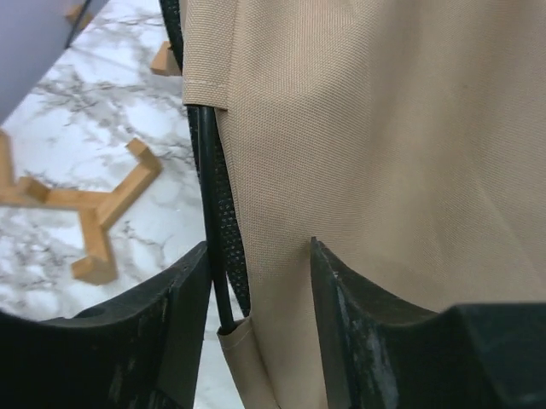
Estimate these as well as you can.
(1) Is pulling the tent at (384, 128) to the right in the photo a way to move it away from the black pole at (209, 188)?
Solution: yes
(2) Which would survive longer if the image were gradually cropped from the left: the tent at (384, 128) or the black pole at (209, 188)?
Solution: the tent
